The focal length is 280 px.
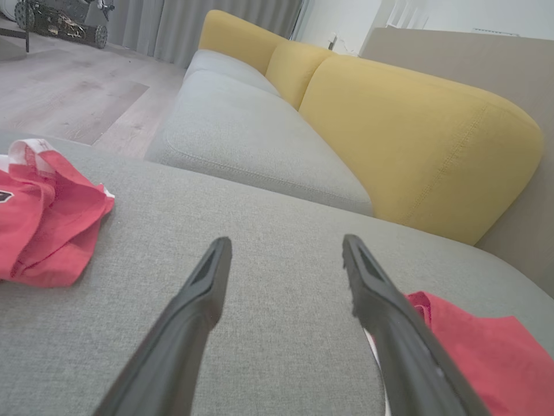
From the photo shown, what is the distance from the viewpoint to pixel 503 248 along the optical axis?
29.32 inches

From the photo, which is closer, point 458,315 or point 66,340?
point 66,340

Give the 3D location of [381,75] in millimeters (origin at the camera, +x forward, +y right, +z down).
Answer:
(963, 357, -451)

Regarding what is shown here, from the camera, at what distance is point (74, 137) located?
1.128 m

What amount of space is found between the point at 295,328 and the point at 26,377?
0.575 ft

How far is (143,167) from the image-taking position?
392 millimetres

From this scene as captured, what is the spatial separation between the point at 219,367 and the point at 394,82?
0.943 m

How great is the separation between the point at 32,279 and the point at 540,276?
3.125ft

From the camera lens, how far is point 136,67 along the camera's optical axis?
99.75 inches

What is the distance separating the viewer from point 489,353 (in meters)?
0.231

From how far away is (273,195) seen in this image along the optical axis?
1.533 feet

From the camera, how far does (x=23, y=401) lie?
13.7cm

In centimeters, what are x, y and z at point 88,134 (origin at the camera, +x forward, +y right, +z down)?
(119.0, -78.2, -30.6)

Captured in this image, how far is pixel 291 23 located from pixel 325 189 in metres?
3.377

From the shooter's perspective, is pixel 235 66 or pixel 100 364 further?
pixel 235 66

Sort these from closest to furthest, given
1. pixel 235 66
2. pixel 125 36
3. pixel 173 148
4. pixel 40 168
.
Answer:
pixel 40 168, pixel 173 148, pixel 235 66, pixel 125 36

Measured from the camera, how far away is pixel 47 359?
0.156m

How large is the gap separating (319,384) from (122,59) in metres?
3.131

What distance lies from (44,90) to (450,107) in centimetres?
176.5

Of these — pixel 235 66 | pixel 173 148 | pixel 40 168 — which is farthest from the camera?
pixel 235 66

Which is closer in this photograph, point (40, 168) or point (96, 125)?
point (40, 168)

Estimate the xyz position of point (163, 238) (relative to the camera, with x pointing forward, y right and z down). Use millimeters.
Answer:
(268, -107, 29)

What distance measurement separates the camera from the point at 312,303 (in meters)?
0.261
